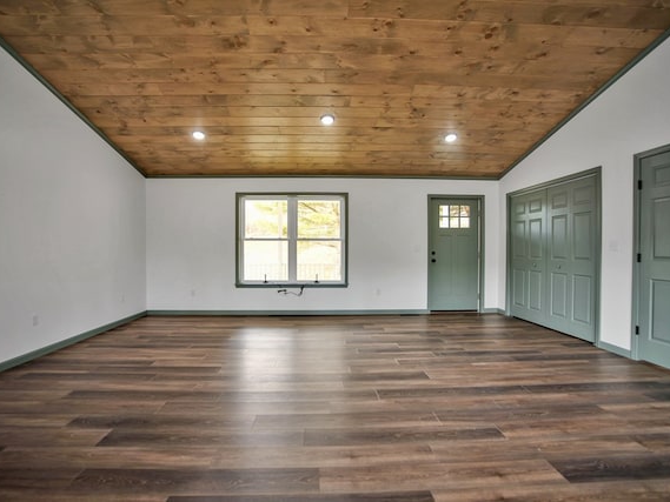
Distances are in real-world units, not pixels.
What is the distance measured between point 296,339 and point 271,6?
3.47m

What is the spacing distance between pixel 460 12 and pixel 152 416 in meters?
4.01

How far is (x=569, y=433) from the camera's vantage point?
2.06 meters

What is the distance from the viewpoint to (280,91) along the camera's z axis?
3651mm

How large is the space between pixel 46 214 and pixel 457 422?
4404mm

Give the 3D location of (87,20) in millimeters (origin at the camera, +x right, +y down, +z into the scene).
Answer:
(-2200, -2049, 2844)

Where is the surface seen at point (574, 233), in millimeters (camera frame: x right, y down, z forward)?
(3077, -227, 4331)

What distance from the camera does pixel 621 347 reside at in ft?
11.9

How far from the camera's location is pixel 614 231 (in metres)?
3.75

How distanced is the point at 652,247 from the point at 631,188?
25.9 inches

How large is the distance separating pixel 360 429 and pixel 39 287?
11.8 feet

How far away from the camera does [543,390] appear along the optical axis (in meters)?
2.68

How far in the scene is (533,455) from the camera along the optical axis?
1.83 m

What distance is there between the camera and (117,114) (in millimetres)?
3959

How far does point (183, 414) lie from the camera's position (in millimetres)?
2217

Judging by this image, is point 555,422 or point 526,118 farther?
point 526,118

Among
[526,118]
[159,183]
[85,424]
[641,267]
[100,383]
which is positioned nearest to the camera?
[85,424]

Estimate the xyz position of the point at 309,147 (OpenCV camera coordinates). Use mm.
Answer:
(-385, -1510, 4772)

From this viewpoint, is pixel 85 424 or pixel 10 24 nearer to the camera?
pixel 85 424

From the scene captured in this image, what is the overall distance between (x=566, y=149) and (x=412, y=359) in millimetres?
3426

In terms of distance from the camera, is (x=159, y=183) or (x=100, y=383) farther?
(x=159, y=183)

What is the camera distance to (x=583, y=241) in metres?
4.18

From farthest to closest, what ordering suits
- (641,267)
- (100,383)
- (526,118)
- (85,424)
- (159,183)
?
(159,183) > (526,118) > (641,267) > (100,383) > (85,424)
